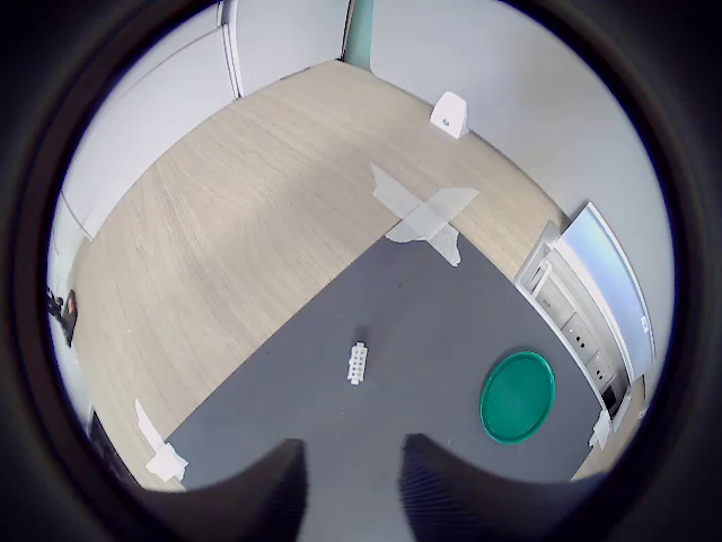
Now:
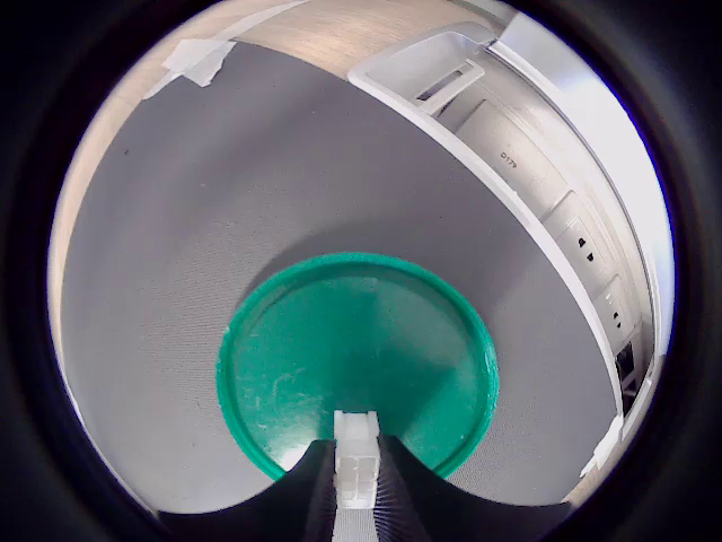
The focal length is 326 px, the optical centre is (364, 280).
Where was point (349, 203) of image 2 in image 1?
[520, 338]
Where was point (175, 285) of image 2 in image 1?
[463, 366]
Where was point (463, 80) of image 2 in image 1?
[544, 277]
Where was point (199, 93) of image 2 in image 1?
[452, 271]
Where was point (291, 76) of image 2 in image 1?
[497, 280]
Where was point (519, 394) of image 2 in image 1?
[559, 392]
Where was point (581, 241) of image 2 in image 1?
[578, 337]
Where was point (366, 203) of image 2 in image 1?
[524, 337]
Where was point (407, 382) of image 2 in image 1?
[533, 388]
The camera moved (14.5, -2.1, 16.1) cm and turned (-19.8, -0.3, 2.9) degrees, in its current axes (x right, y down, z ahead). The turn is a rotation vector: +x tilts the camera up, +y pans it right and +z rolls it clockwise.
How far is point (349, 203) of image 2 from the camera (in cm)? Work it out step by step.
Same point in image 1: (520, 338)
Lens distortion: too large to triangulate
Depth by eye ≈ 8.8 cm
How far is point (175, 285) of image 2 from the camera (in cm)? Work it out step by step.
Same point in image 1: (463, 366)
Lens distortion: too large to triangulate
Depth by eye ≈ 8.7 cm
